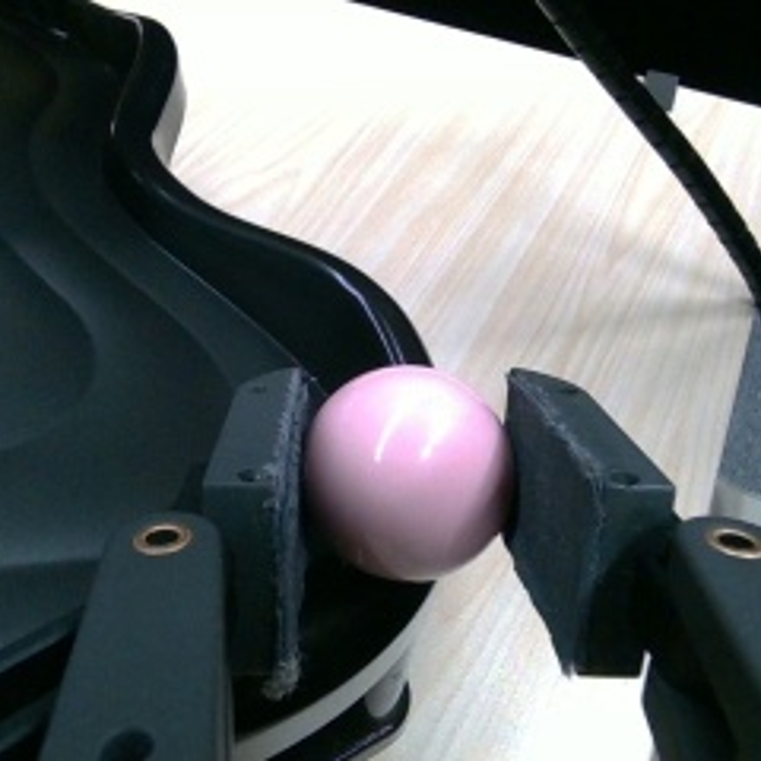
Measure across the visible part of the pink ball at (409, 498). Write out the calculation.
True size ≈ 3.1 cm
Opposite edges: (409, 366), (409, 581)
Size in pixels = 581 - 366 = 215 px
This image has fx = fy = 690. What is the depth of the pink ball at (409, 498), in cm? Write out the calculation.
Distance from the camera = focal length * true size / size in pixels = 690 * 3.1 / 215 = 9.9 cm
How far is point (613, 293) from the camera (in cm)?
32.3
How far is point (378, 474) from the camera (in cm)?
9.2
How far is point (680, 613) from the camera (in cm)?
6.6
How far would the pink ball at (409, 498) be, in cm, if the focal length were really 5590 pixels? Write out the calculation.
Distance from the camera = focal length * true size / size in pixels = 5590 * 3.1 / 215 = 80.6 cm
